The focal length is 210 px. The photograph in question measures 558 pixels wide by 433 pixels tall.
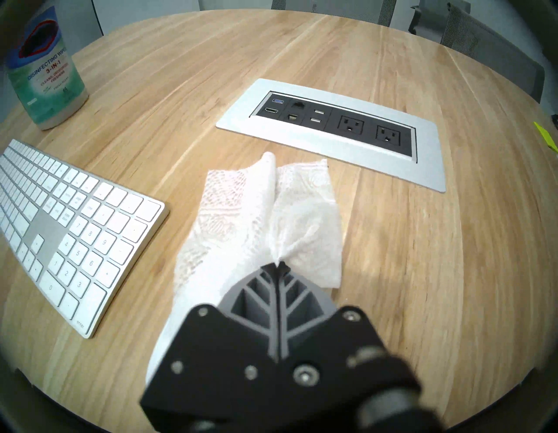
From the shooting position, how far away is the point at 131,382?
10.5cm

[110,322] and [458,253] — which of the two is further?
[458,253]

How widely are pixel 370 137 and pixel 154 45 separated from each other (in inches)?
19.68

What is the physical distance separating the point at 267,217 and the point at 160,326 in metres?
0.100

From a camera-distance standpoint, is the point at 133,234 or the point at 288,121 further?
the point at 288,121

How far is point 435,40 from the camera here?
120.1 centimetres

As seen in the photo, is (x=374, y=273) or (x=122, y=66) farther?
(x=122, y=66)

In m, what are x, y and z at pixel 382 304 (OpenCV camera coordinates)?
(0.071, 0.062, 0.133)

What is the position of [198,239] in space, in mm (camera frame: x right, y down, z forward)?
(-56, 20, 150)

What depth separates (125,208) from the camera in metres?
0.162

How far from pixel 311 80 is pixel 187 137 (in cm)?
19.2

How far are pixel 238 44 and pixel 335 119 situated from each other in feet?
0.933

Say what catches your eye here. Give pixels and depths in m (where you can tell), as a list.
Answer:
- wipe (256,211): 0.149 m
- keyboard (60,224)

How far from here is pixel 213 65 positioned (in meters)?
0.316

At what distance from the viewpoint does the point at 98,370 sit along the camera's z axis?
0.106 meters

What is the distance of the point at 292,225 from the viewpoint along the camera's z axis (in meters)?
0.140

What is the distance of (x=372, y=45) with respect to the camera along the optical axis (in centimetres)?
38.6

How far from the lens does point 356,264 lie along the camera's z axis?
148 millimetres
